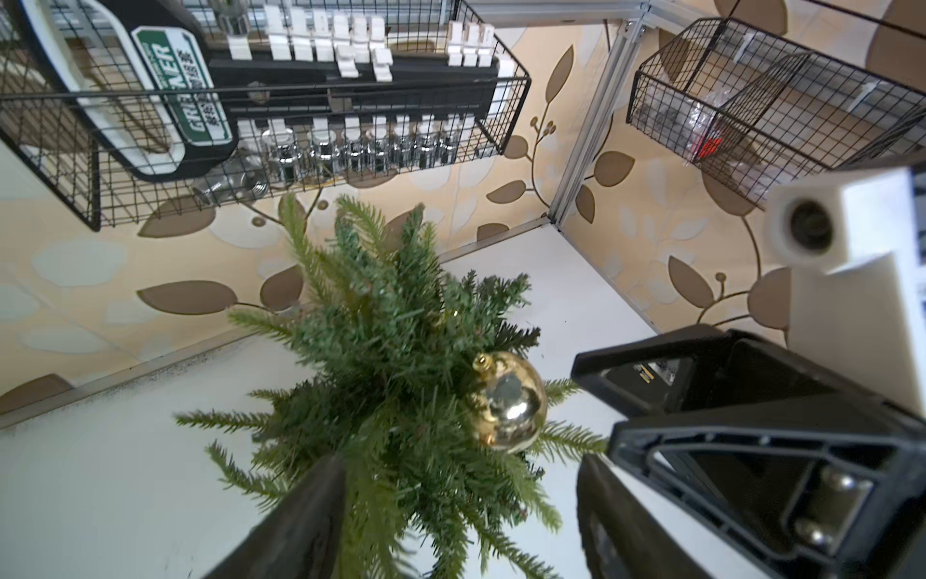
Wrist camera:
> What gripper opening do I need for the small gold ornament located at [509, 401]?
About 4.5 cm.
> Estimate how far from the lens the small gold ornament located at [509, 401] is.
About 19.0 cm.
